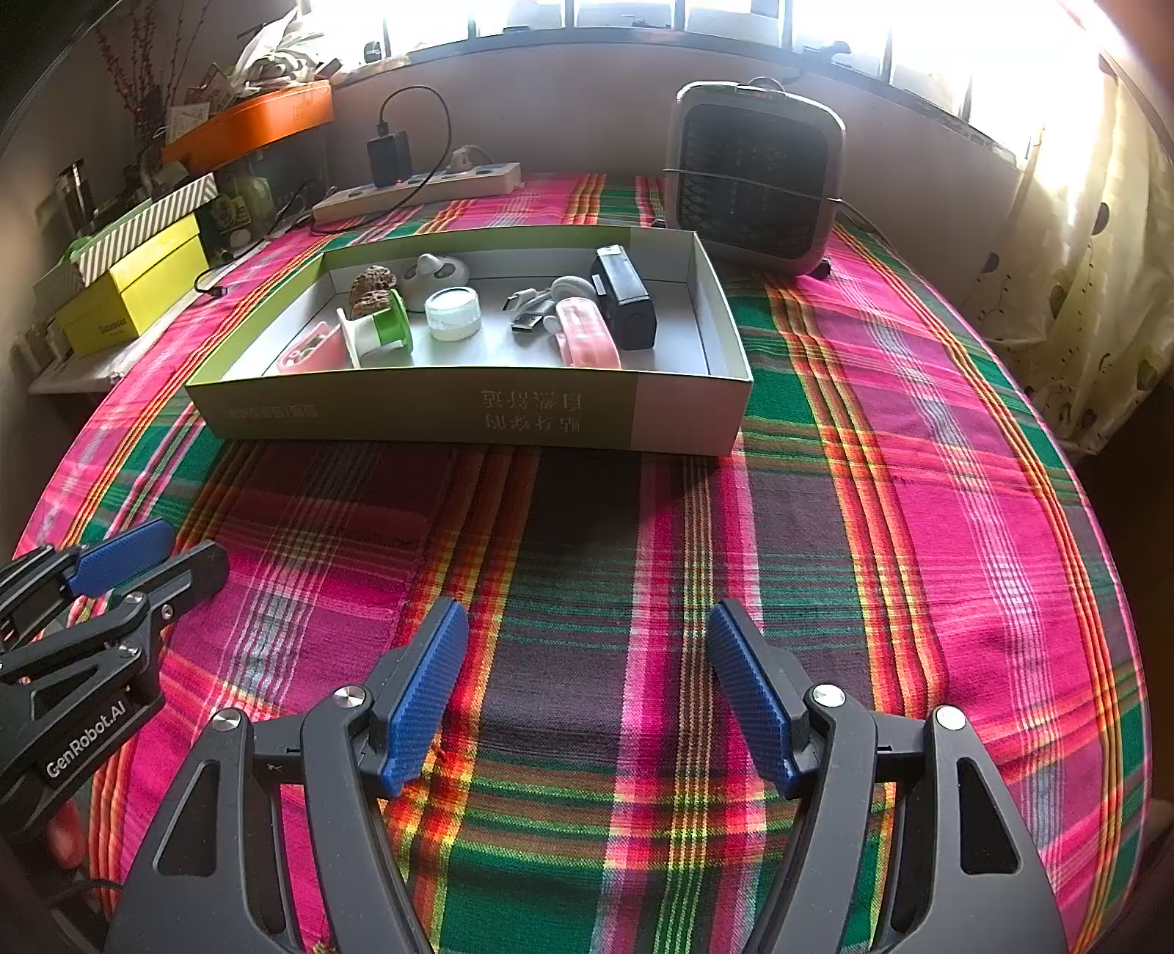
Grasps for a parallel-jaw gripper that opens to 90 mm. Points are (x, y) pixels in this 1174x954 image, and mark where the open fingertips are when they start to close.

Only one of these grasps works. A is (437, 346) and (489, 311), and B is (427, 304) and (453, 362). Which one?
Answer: A

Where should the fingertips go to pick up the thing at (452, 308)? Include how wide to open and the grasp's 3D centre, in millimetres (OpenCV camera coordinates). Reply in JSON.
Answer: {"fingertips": [[410, 335], [501, 314]], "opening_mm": 48, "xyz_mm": [-65, -86, 213]}

